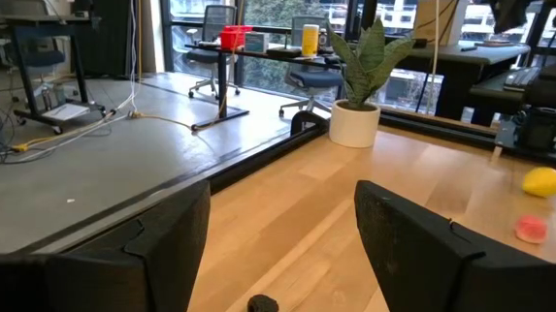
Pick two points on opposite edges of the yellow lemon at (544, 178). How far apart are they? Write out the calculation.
Actual size ≈ 4.5 cm
Edge pixels: (540, 196), (547, 168)
Size in pixels = √((547 - 540)² + (196 - 168)²) = 29 px
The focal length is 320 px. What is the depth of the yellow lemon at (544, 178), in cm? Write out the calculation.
Distance = focal length · actual size / size in pixels = 320 · 4.5 / 29 = 49.7 cm
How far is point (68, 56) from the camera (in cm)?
349.2
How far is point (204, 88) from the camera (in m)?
3.88
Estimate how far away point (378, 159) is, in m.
0.59
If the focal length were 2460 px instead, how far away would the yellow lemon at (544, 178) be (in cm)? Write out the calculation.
Distance = focal length · actual size / size in pixels = 2460 · 4.5 / 29 = 381.7 cm
